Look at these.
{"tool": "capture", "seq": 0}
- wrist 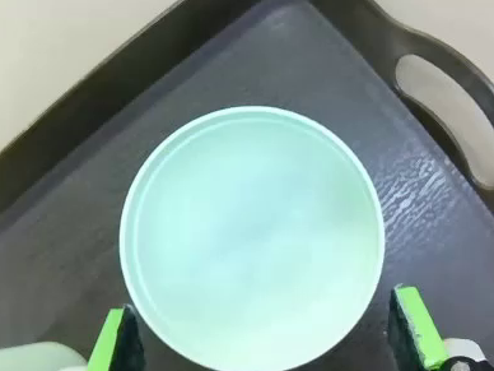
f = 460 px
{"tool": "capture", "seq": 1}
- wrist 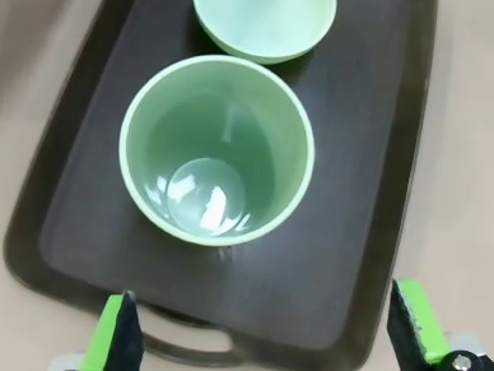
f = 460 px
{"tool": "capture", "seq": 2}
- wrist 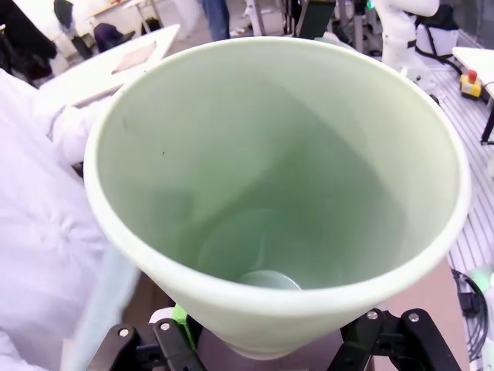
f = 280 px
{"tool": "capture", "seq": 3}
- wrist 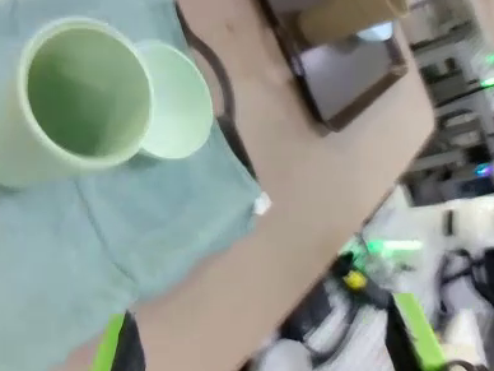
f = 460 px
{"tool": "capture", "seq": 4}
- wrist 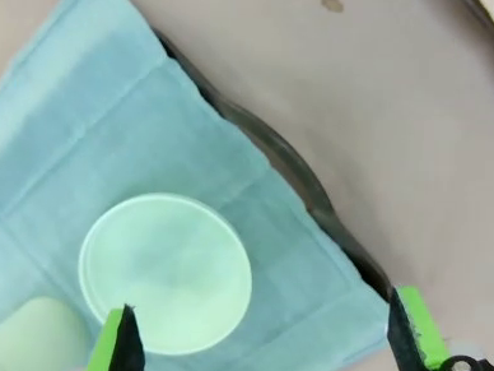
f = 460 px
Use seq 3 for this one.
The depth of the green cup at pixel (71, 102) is 33.1 cm.
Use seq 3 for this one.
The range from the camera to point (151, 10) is 48.0 cm.
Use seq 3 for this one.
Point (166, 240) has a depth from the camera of 44.7 cm.
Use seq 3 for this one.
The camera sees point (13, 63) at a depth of 36.8 cm.
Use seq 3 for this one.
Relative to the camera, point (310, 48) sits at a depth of 70.8 cm.
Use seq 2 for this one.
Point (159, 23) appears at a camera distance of 344.0 cm.
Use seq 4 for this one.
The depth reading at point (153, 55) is 28.9 cm.
